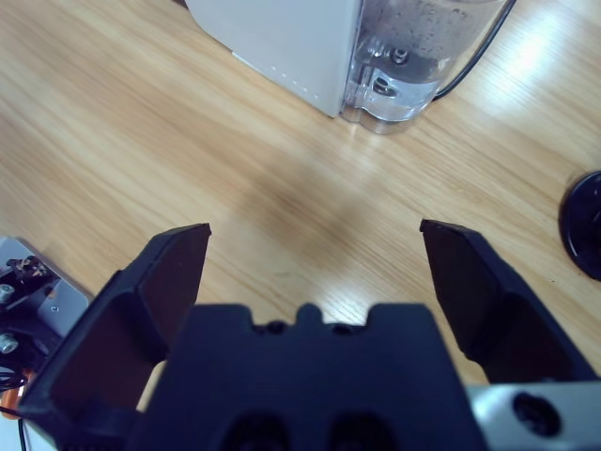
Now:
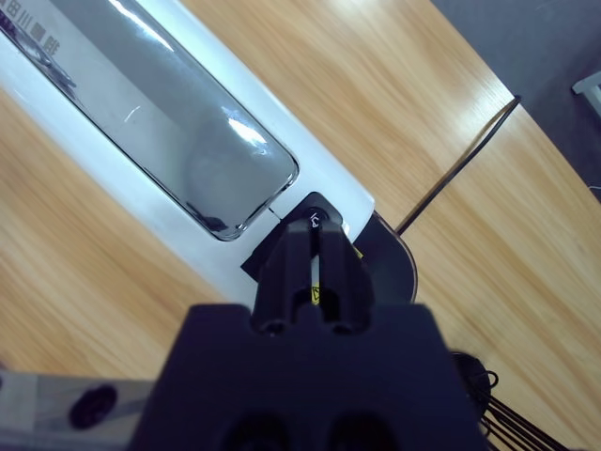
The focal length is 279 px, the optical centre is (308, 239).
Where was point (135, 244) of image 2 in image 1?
[186, 99]
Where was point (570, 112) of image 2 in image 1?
out of view
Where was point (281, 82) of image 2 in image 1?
out of view
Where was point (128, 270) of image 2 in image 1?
[181, 127]
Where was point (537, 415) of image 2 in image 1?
out of view
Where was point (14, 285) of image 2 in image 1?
[60, 164]
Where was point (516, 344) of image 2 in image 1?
out of view
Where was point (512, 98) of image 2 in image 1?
out of view
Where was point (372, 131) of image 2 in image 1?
out of view
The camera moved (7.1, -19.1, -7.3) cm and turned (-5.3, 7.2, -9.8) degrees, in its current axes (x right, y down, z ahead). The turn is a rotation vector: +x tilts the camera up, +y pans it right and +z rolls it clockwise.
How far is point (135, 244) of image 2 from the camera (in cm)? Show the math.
Match in image 1: (186, 99)
Lens distortion: small
With the camera's turn undone = (186, 99) rotated by (5.3, -7.2, 9.8) degrees = (165, 30)
Disparity in y = 30 - 244 = -214 px
Pixels from centre = 30 - 239 = -209 px
Depth = (focal length * move down - pixels from centre * move ahead) / disparity = (279 * (-19.1) - (-209) * (-7.3)) / (-214) = (-5328.9 - 1525.7) / (-214) = -6854.6 / (-214) = 32.0 cm
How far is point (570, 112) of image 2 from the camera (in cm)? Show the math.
Match in image 1: out of view, so can't triangulate
Depth ~ 126.2 cm
